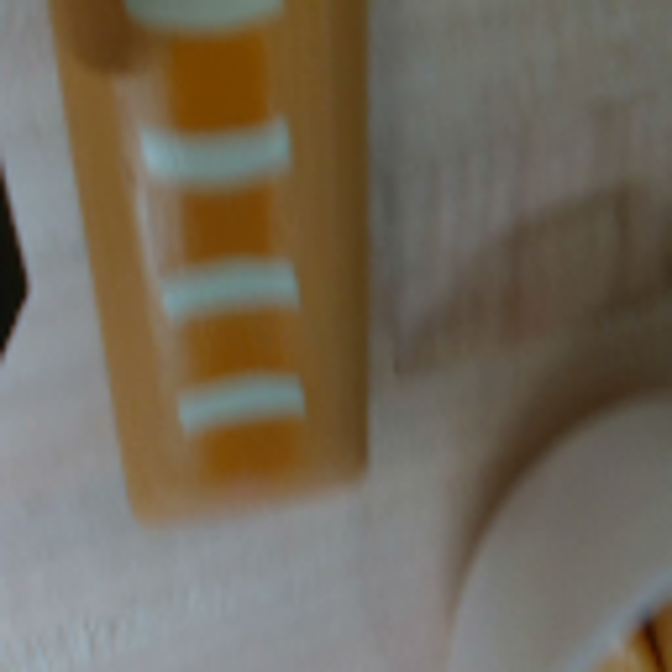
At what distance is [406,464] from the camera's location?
0.524 ft

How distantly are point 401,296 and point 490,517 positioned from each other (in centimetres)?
5.6

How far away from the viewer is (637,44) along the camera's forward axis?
0.132m

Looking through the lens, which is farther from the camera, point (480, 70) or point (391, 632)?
point (391, 632)

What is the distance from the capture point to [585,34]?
0.424 ft

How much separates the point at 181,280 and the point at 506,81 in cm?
7.0

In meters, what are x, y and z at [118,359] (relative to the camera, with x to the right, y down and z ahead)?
(-0.040, 0.003, 0.119)

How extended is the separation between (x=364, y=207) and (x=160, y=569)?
0.280 feet

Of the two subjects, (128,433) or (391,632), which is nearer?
(128,433)

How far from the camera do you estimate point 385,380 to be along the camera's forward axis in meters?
0.150

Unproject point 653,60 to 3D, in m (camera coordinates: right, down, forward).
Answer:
(0.065, -0.042, 0.134)

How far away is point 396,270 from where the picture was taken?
0.461 feet

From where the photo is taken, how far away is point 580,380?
161 mm

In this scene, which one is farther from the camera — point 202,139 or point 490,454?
point 490,454

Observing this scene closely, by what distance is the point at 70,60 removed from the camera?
0.101m

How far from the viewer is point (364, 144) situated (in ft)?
0.381

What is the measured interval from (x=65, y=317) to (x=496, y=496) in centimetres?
10.8

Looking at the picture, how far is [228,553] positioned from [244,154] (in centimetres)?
8.2

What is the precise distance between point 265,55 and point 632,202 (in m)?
0.088

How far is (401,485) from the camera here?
16.1 centimetres

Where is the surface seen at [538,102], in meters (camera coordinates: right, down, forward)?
(0.041, -0.035, 0.132)
